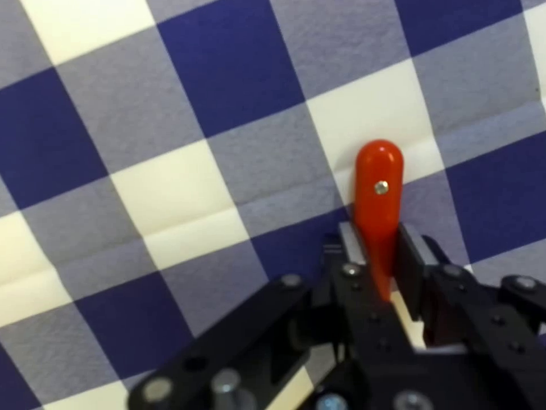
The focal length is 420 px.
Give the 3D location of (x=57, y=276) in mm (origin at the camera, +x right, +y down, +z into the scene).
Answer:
(-93, 31, 186)

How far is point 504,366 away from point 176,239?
13.1 centimetres

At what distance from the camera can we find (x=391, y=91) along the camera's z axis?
0.494ft

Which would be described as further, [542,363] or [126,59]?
[126,59]

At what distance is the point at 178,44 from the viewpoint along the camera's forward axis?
0.156 metres

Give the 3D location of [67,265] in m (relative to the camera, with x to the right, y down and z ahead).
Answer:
(-0.088, 0.026, 0.185)

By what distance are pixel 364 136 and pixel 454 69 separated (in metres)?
0.040

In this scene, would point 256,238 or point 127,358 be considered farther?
point 127,358

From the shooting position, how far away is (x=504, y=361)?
0.274ft

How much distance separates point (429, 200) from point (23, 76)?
162 mm

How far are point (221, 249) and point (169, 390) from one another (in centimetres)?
9.7

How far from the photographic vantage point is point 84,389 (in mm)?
203

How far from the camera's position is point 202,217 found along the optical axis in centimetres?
17.4

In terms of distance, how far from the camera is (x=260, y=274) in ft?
0.588

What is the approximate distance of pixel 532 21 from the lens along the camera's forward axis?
0.473 feet

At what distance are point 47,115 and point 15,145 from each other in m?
0.019

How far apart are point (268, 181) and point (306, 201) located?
0.056 ft

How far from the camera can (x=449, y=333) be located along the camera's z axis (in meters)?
0.112

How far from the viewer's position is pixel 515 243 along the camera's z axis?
0.549 ft

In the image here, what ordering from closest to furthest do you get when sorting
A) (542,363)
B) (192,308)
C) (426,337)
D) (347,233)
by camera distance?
(542,363) → (426,337) → (347,233) → (192,308)

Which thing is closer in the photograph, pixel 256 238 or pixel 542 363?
pixel 542 363

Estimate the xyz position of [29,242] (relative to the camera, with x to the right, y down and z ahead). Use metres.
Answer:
(-0.102, 0.016, 0.183)

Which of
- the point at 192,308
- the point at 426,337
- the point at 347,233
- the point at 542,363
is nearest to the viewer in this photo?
the point at 542,363
